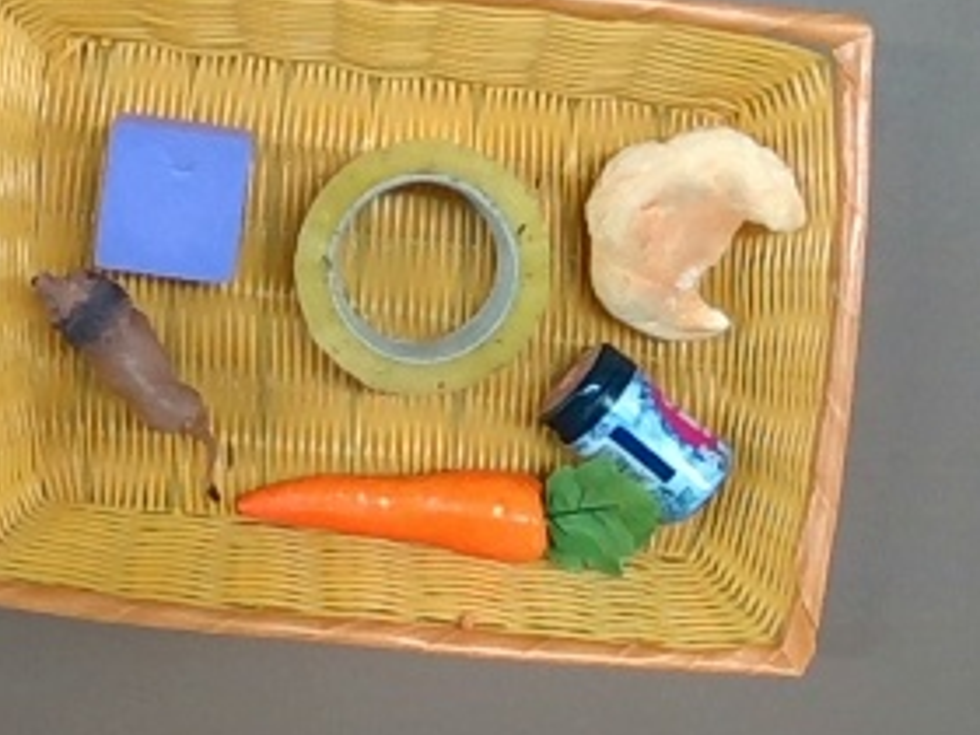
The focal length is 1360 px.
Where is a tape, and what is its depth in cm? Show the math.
Location: (334, 274)
Edge pixels: (295, 267), (547, 267)
Size in pixels = 547 - 295 = 252 px
Real size ≈ 11.3 cm
Distance from the camera = focal length * real size / size in pixels = 1360 * 11.3 / 252 = 61.0 cm
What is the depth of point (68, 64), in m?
0.611
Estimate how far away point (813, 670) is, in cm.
65.5
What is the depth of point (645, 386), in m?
0.604
